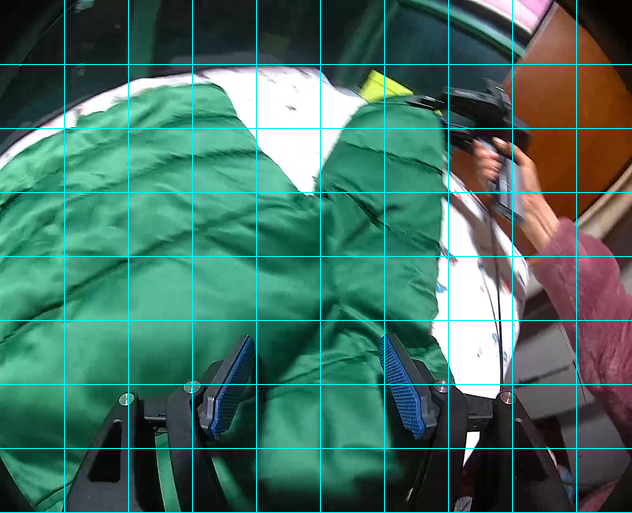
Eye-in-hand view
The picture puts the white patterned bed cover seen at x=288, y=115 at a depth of 0.361 metres.
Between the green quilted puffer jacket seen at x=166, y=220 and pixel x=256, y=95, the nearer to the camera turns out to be the green quilted puffer jacket seen at x=166, y=220.
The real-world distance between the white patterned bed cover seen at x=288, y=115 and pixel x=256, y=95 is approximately 0.101 metres.
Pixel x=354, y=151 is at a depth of 0.209 metres.
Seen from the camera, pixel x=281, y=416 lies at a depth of 0.120 metres.
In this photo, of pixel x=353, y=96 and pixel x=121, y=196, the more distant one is pixel x=353, y=96.
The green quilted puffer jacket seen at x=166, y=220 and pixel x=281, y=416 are 0.147 metres apart.
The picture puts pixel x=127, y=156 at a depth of 0.161 metres.
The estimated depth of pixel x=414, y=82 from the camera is 0.550 metres.
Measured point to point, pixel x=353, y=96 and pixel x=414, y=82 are 0.254 metres apart.
